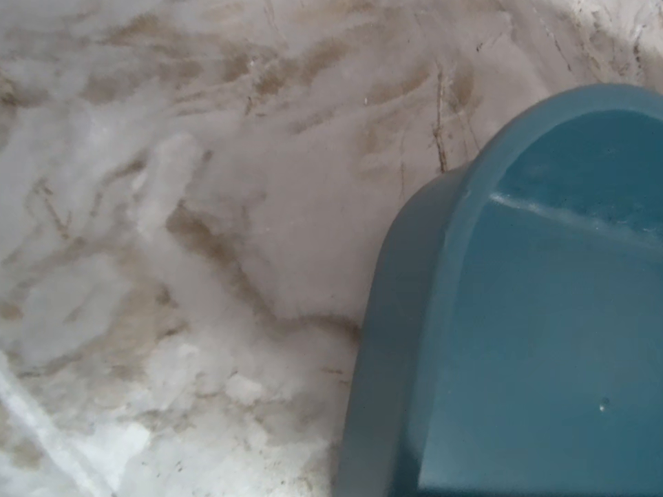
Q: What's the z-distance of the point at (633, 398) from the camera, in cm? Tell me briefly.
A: Roughly 18.2 centimetres.
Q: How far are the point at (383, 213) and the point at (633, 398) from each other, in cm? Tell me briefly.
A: Somewhere around 13.0 centimetres.
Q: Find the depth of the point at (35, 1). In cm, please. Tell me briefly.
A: The depth is 12.9 centimetres.
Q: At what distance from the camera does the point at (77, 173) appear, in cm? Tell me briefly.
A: Roughly 13.3 centimetres.
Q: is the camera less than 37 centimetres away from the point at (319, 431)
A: Yes.
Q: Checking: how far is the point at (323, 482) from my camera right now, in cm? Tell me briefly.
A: 15.4 centimetres from the camera.
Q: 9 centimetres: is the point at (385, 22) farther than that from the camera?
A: Yes.
